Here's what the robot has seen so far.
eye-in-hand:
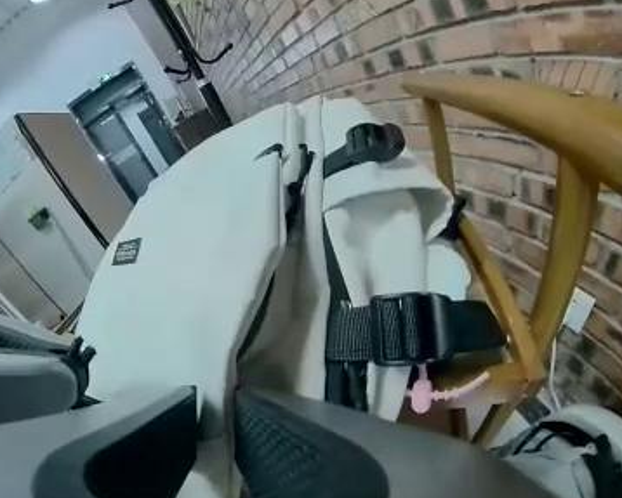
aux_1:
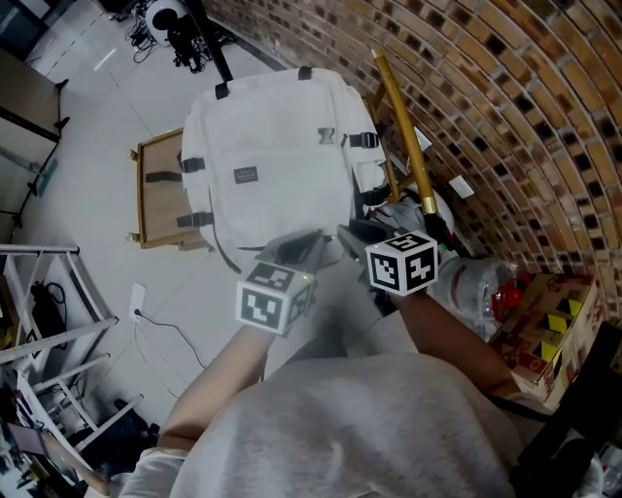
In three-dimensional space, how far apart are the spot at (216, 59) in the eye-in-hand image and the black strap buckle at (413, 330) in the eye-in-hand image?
About 96.0 cm.

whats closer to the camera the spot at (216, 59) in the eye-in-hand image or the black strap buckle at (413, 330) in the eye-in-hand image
Looks like the black strap buckle at (413, 330) in the eye-in-hand image.

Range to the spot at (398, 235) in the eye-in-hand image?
About 15.7 cm from the camera.

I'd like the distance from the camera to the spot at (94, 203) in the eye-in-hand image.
About 181.2 cm from the camera.

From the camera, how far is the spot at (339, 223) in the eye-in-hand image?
It's roughly 15.5 cm from the lens.

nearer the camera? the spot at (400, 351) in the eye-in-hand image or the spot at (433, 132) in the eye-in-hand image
The closer one is the spot at (400, 351) in the eye-in-hand image.

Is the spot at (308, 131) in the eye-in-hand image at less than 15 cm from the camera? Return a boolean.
False

